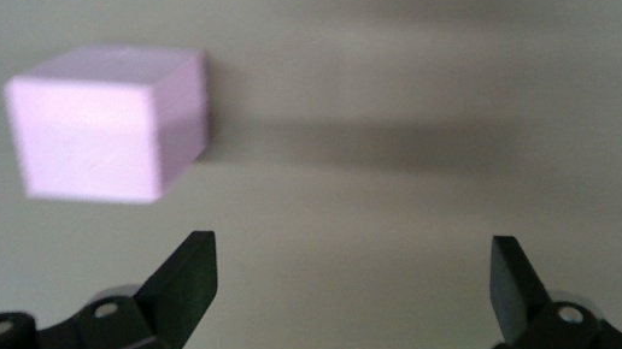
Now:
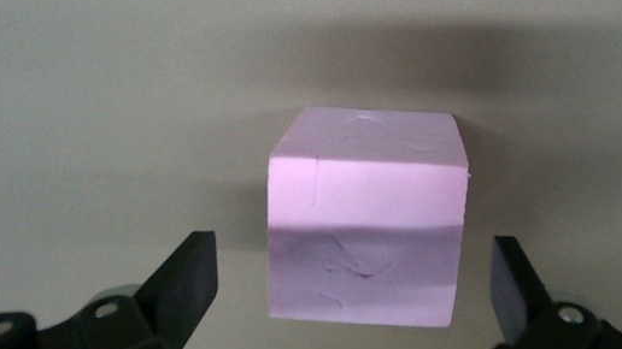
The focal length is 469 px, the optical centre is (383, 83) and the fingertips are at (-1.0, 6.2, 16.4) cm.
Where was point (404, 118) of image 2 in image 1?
[158, 51]
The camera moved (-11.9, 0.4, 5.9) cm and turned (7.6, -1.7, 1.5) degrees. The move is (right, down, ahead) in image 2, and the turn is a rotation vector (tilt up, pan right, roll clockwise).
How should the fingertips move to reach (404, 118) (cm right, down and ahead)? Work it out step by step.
Same point in image 1: (158, 51)
Lens distortion: small
Without the rotation = (158, 51) rotated by (-7.6, 1.7, -1.5) degrees = (175, 119)
Shift in x = 175 - 404 = -229 px
Pixels from centre = 175 - 383 = -208 px
Depth = (focal length × move right - pixels from centre × move ahead) / shift = (469 × (-11.9) - (-208) × 5.9) / (-229) = (-5581.1 - (-1227.2)) / (-229) = -4353.9 / (-229) = 19.0 cm
Right of the camera = (x - centre x) × depth / focal length = (404 - 383) × 19.0 / 469 = 0.9 cm
Down from the camera = (y - centre y) × depth / focal length = (118 - 83) × 19.0 / 469 = 1.4 cm
From the fingertips = (right, down, depth) - fingertips = (0.9, 1.4, 19.0) - (-1.0, 6.2, 16.4) = (1.9, -4.8, 2.6) cm
Would closing now pinch that exact spot? no
